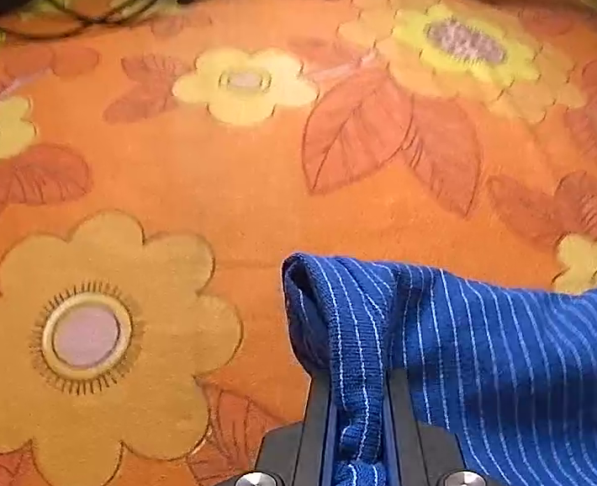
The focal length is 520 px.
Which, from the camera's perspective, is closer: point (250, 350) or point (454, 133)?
point (250, 350)

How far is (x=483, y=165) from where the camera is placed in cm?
23.5

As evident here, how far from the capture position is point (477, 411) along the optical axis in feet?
0.40

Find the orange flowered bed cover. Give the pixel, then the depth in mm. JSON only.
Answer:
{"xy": [118, 164], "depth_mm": 218}

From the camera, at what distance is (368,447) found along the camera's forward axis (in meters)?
0.10

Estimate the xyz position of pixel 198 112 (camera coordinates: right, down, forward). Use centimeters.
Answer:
(-5.0, -6.3, 24.4)

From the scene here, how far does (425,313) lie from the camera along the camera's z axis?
13.1cm

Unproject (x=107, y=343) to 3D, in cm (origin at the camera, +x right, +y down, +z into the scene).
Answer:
(-6.5, 3.3, 16.4)

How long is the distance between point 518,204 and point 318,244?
0.316 feet

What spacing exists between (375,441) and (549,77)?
0.30 meters

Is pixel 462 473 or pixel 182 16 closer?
pixel 462 473

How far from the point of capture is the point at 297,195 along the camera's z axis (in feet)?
0.70

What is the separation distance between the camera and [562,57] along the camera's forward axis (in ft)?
1.07

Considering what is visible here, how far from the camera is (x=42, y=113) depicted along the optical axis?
9.53 inches

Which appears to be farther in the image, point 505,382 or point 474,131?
point 474,131

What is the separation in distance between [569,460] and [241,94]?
0.716 feet

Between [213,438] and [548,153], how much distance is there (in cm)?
21.3

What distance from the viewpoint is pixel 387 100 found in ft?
0.86
